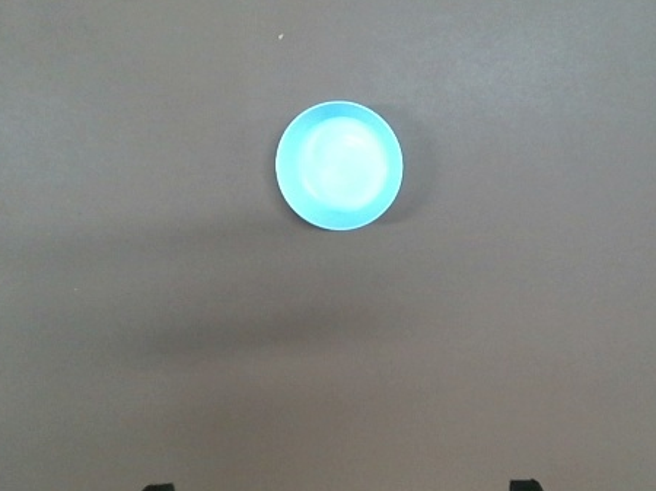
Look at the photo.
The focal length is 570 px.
The camera is separated from the surface at (382, 270) by 59.7 cm.
Measured from the camera, the surface at (365, 108) is 53.9 cm away.
The surface at (582, 156) is at a depth of 55.0 cm.
A straight line from the surface at (509, 424) to the surface at (647, 209) would be 27.7 cm long.
Taking depth into account, the surface at (255, 32) and the surface at (531, 341) are 42.5 cm apart.
